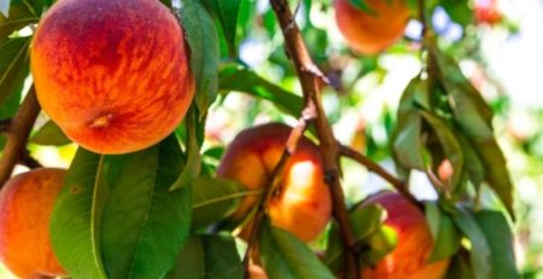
| the ripe peach near x=296, y=184 width (real) | 0.075 meters |
| depth of the ripe peach near x=296, y=184 | 0.871 meters |
| the thin twig near x=379, y=172 width across | 0.005 meters |
| distance camera to the thin twig near x=379, y=172 | 0.887 meters |
| object width the tree branch near x=276, y=180 | 0.007 meters |
